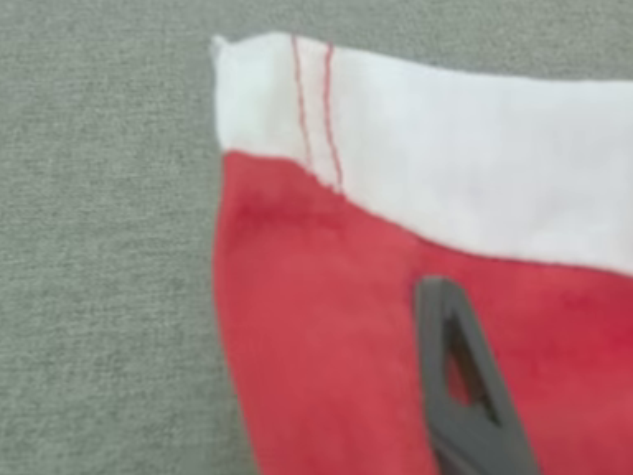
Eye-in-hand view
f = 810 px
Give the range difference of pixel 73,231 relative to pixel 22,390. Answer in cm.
2.6 cm

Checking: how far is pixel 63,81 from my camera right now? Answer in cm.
21.3 cm

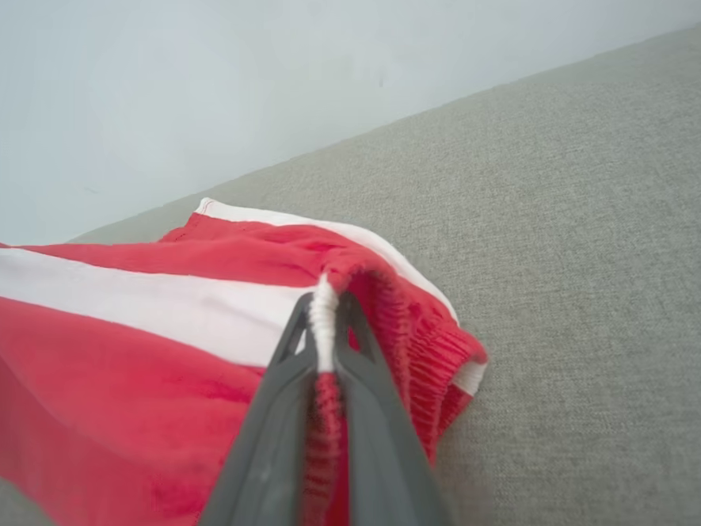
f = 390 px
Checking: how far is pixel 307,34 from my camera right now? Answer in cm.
48.6 cm

